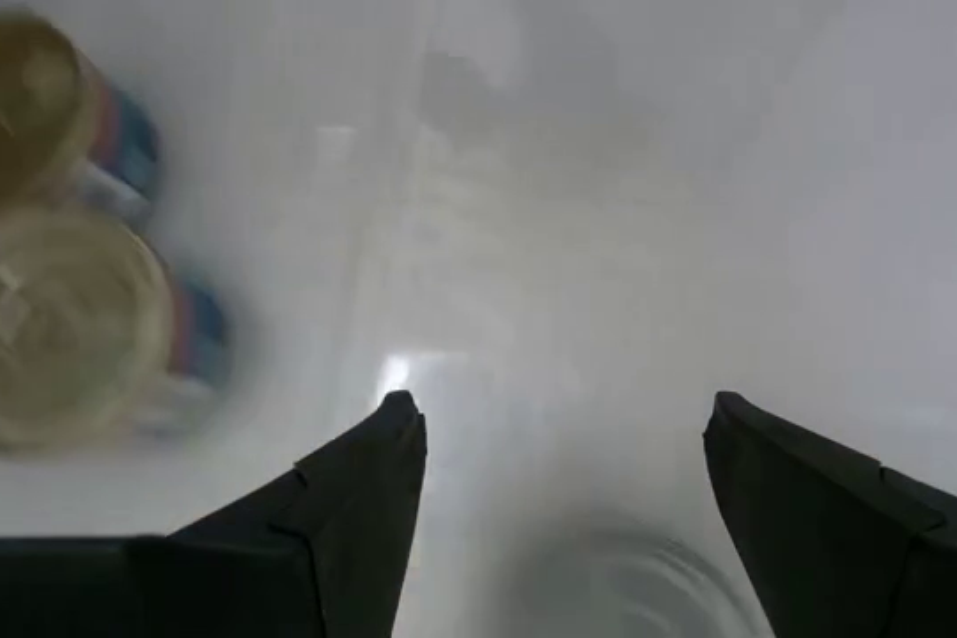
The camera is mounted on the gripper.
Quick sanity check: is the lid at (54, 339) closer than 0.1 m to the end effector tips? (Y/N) N.
